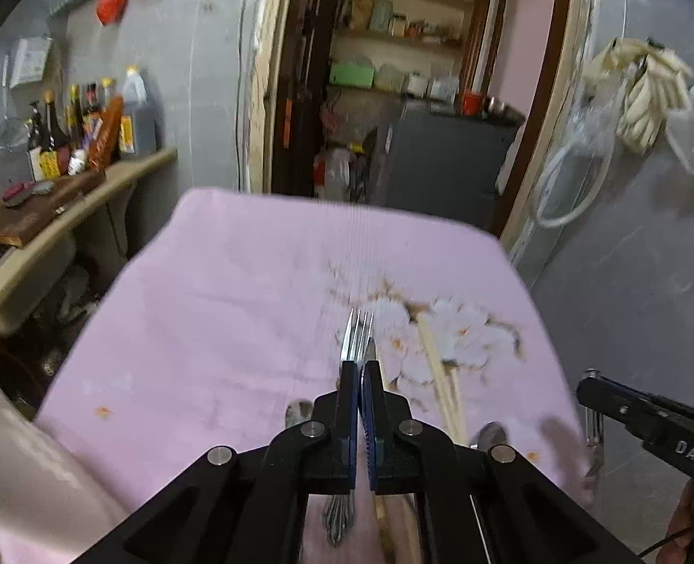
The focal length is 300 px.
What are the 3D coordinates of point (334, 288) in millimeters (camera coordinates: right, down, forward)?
(-13, 6, 305)

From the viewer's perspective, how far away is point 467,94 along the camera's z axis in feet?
3.03

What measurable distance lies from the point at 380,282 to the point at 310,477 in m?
0.27

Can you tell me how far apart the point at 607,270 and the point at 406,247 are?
0.51 meters

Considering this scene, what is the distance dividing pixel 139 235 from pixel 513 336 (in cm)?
102.7

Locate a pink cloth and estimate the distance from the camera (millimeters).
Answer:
(228,305), 266 millimeters

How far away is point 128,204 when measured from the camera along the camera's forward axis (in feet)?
2.42

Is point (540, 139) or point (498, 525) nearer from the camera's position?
point (498, 525)

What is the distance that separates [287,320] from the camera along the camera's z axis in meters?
0.26

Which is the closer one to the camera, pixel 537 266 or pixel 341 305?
pixel 341 305

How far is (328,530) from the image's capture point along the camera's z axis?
0.13m

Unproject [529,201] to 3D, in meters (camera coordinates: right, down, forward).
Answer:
(0.474, -0.216, 0.654)

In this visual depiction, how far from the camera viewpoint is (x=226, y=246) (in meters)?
0.33

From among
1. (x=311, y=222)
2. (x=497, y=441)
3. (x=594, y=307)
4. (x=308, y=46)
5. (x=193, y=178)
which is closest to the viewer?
(x=497, y=441)

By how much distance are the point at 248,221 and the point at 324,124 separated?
55.22 inches

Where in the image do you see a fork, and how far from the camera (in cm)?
(356, 339), 25.5 cm

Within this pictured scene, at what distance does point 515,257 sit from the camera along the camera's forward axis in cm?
75.2

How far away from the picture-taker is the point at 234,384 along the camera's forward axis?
0.20 m

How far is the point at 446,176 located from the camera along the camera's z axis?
39.58 inches
